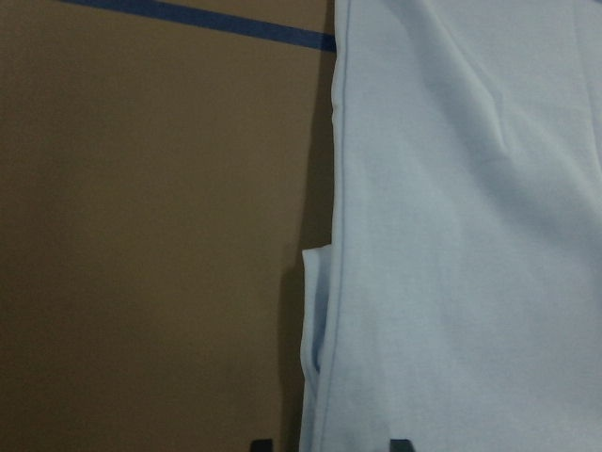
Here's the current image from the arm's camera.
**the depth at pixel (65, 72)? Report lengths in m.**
approx. 0.191 m

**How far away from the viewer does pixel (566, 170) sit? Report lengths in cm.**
approx. 21.8 cm

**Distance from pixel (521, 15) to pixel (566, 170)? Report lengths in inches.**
approx. 3.7 in

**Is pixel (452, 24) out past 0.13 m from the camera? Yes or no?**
yes

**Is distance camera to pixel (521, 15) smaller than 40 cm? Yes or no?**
yes

